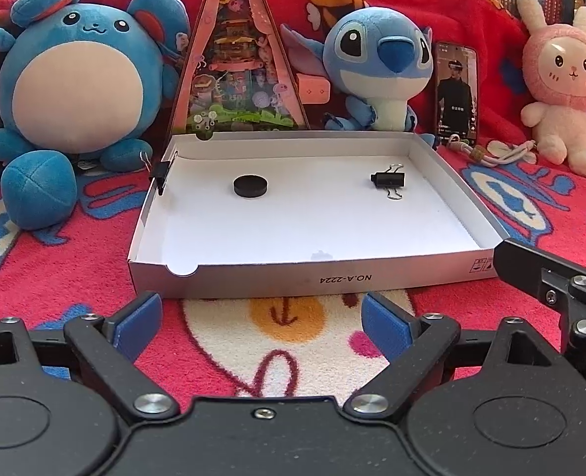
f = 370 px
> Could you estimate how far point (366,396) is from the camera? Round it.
Roughly 7 cm.
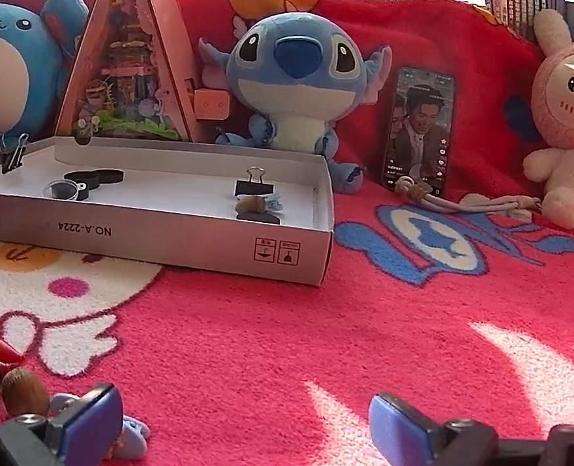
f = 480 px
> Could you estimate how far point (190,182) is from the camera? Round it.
Roughly 47 cm.
